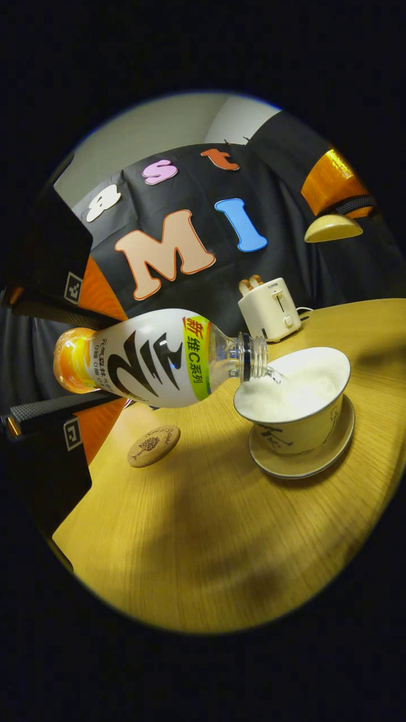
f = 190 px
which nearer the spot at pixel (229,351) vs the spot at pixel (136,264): the spot at pixel (229,351)
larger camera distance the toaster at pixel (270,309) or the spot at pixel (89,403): the toaster at pixel (270,309)
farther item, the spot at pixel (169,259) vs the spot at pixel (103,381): the spot at pixel (169,259)
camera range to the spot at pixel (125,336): 8.8 cm
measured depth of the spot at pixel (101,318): 9.3 cm
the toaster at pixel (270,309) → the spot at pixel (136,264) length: 54.2 cm
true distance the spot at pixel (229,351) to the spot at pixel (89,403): 9.3 cm
